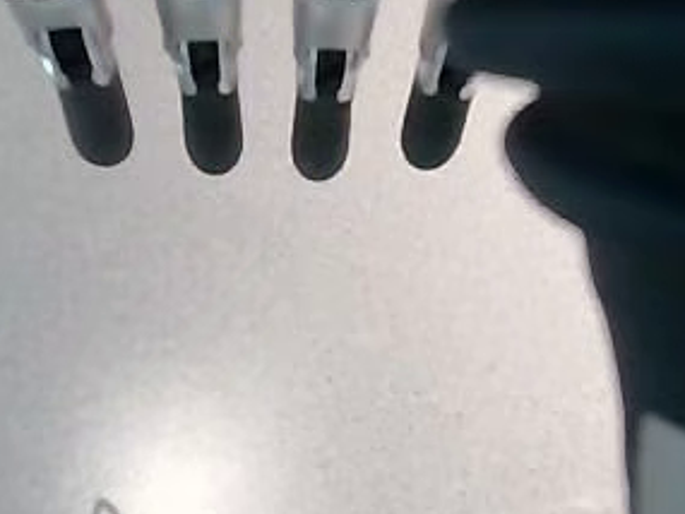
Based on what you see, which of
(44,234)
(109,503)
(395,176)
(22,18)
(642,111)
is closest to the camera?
(642,111)

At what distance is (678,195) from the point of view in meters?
0.07

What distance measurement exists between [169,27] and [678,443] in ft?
0.43

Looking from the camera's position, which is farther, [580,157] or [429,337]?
[429,337]

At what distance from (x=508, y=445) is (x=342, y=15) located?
18.13 inches

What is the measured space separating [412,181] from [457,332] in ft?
0.48

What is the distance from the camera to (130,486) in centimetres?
50.6

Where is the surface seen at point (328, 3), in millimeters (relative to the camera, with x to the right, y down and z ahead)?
(-4, -51, 167)

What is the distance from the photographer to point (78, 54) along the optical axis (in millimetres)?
144

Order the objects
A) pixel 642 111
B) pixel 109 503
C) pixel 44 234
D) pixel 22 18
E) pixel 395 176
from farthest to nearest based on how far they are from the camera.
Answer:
pixel 395 176, pixel 44 234, pixel 109 503, pixel 22 18, pixel 642 111

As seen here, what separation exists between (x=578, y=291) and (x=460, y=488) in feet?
0.68

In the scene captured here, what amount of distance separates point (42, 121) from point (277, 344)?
27.8cm

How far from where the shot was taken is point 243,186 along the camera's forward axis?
2.140 feet

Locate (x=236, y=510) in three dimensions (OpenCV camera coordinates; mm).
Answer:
(-75, 180, 510)

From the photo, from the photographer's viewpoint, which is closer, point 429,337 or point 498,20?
point 498,20

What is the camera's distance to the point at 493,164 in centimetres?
70.5

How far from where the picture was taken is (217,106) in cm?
18.7

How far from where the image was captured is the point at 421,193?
678 millimetres

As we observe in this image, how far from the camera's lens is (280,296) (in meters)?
0.60

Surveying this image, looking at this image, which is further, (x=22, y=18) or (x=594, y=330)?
(x=594, y=330)

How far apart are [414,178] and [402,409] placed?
21.6 centimetres

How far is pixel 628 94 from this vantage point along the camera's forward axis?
0.219ft

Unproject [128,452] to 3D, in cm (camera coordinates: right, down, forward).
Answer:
(-15.5, 14.1, 51.9)
